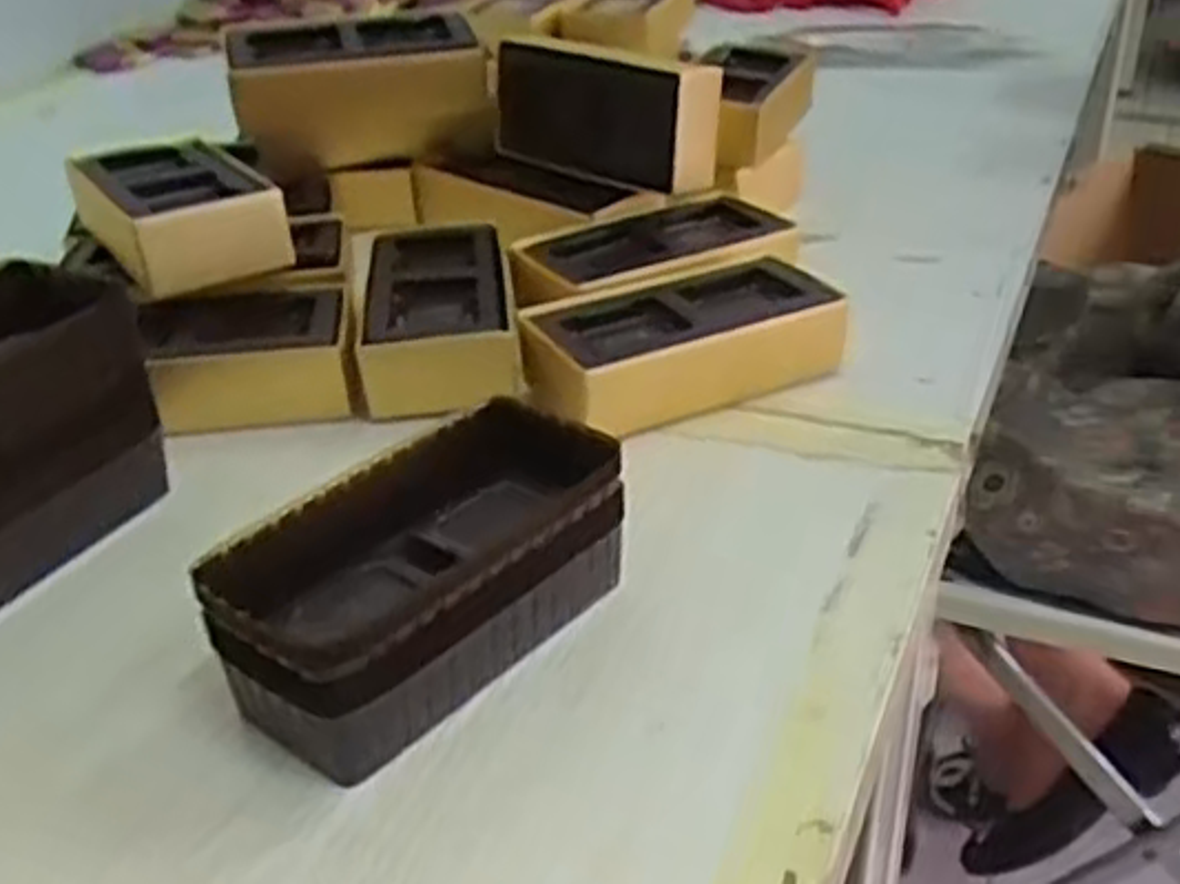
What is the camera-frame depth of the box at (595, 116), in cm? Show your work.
Edges: (495, 98), (717, 134)
Physical span across the line of sight ≈ 10.6 cm
Span in pixels = √((717 - 495)² + (134 - 98)²) = 225 px
Focal length ≈ 1270 px
Depth = focal length × physical span / span in pixels = 1270 × 10.6 / 225 = 59.8 cm
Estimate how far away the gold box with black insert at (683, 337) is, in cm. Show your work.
Edges: (526, 384), (849, 314)
Physical span across the line of sight ≈ 12.7 cm
Span in pixels = √((849 - 526)² + (384 - 314)²) = 330 px
Depth = focal length × physical span / span in pixels = 1270 × 12.7 / 330 = 48.9 cm
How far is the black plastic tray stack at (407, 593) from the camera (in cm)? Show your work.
Edges: (227, 685), (620, 448)
Physical span across the line of sight ≈ 12.8 cm
Span in pixels = √((620 - 227)² + (685 - 448)²) = 459 px
Depth = focal length × physical span / span in pixels = 1270 × 12.8 / 459 = 35.4 cm
